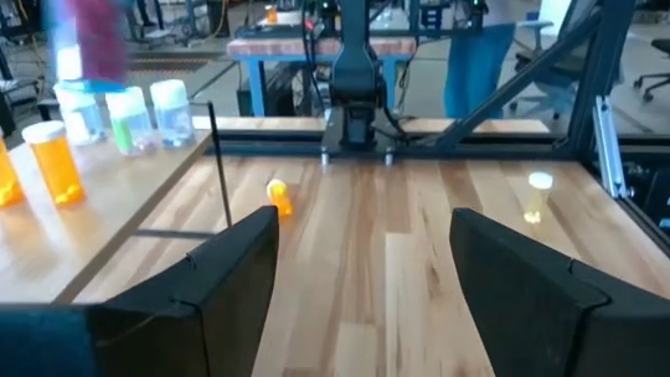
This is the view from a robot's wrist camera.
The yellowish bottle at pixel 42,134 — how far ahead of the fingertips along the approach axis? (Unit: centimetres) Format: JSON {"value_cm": 18.7}
